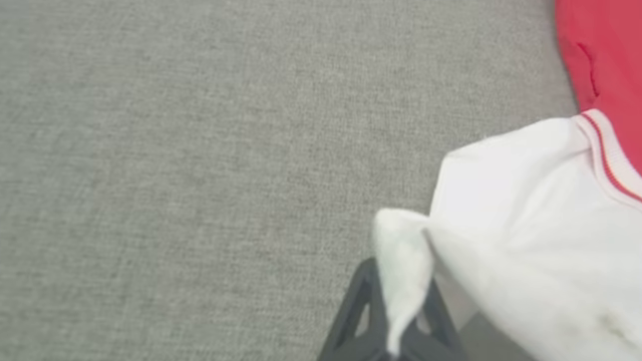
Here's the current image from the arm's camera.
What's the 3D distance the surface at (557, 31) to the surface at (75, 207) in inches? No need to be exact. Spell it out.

Nine inches.

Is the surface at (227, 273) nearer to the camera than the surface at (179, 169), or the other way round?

The surface at (227, 273).

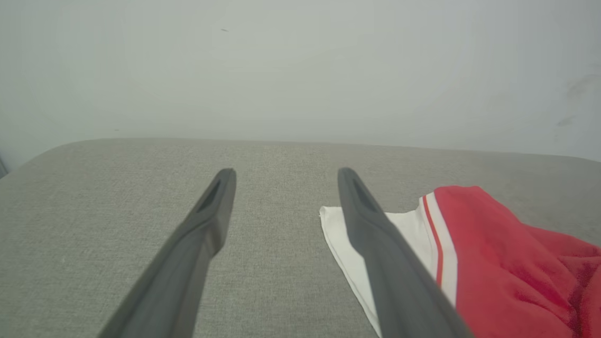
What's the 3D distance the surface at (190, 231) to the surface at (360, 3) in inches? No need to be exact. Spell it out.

Twenty-two inches.

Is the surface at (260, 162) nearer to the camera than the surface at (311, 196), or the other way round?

The surface at (311, 196).

